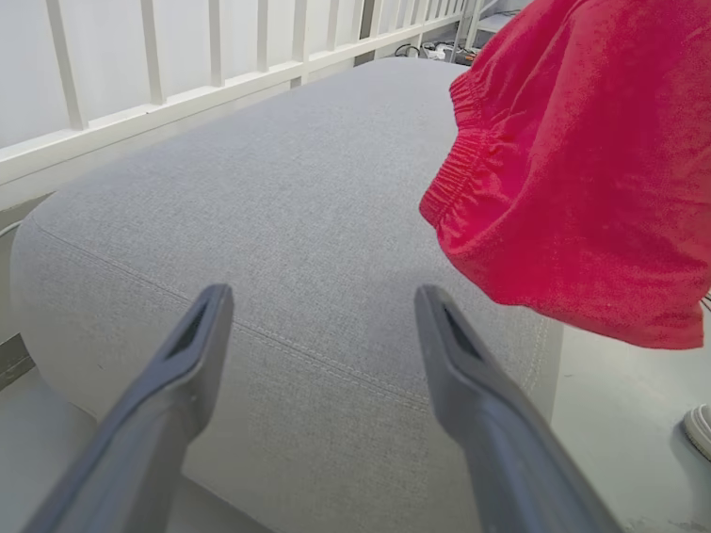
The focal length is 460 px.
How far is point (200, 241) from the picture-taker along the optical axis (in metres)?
0.405

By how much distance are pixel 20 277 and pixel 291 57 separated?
115.3 centimetres

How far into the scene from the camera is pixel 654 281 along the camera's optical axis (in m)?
0.220

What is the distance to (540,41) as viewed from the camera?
24.7 cm

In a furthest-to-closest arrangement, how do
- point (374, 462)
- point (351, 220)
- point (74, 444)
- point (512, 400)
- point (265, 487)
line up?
point (74, 444)
point (351, 220)
point (265, 487)
point (374, 462)
point (512, 400)

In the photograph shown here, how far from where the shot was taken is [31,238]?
1.385 ft

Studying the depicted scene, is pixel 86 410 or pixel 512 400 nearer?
pixel 512 400

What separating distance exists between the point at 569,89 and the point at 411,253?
220 mm

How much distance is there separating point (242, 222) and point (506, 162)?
0.259 meters

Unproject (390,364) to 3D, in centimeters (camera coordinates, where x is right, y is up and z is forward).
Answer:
(2.5, -7.2, 34.0)

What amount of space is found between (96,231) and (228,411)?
0.212 meters

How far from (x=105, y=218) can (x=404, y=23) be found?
210.9 centimetres

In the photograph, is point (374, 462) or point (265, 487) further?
point (265, 487)

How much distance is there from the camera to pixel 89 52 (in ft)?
2.825

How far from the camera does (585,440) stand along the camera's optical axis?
72.4 cm

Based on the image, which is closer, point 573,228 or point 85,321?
point 573,228

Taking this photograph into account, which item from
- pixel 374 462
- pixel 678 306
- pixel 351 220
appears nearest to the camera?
pixel 678 306

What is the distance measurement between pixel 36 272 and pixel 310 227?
0.273 m

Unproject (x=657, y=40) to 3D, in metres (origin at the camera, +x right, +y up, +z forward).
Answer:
(0.126, 0.094, 0.201)

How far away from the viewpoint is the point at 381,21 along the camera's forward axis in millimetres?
1933

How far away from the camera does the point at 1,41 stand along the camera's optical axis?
0.750m

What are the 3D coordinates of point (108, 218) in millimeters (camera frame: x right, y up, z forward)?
(-237, 48, 419)

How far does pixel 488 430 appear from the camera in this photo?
0.074m
